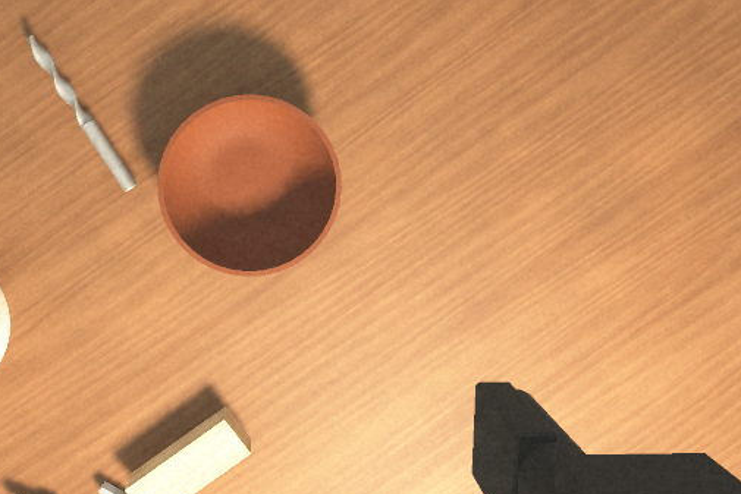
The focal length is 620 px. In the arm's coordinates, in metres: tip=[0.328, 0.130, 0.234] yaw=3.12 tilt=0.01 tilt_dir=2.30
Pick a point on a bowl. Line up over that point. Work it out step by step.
Bowl: pixel (250, 185)
Where the gripper would land: (238, 216)
Offset right in the picture ≈ 0.007 m
Offset up in the picture ≈ 0.018 m
Picture right, in the arm's axes = (cos(yaw), sin(yaw)) = (cos(3.12), sin(3.12)) = (-1.000, 0.022)
Picture up, in the arm's axes = (-sin(yaw), cos(yaw)) = (-0.022, -1.000)
Move = offset right × picture right + offset up × picture up = 0.007 × (-1.000, 0.022) + 0.018 × (-0.022, -1.000) = (-0.007, -0.018) m
Goal = tip + move = (0.328, 0.130) + (-0.007, -0.018) = (0.321, 0.112) m
Distance to move = √((-0.007)² + (-0.018)²) = 0.019 m
Already lined up (within 0.02 m)? 0.019 < 0.02, so yes
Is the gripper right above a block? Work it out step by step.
Block: pixel (188, 465)
Where the gripper would land: (238, 216)
Offset right in the picture ≈ -0.029 m
Offset up in the picture ≈ -0.147 m
Picture right, in the arm's axes = (cos(yaw), sin(yaw)) = (cos(3.12), sin(3.12)) = (-1.000, 0.022)
Picture up, in the arm's axes = (-sin(yaw), cos(yaw)) = (-0.022, -1.000)
Move = offset right × picture right + offset up × picture up = -0.029 × (-1.000, 0.022) + (-0.147) × (-0.022, -1.000) = (0.032, 0.146) m
Goal = tip + move = (0.328, 0.130) + (0.032, 0.146) = (0.360, 0.276) m
Distance to move = √(0.032² + 0.146²) = 0.149 m
Lined up (within 0.02 m)? 0.149 ≥ 0.02, so no
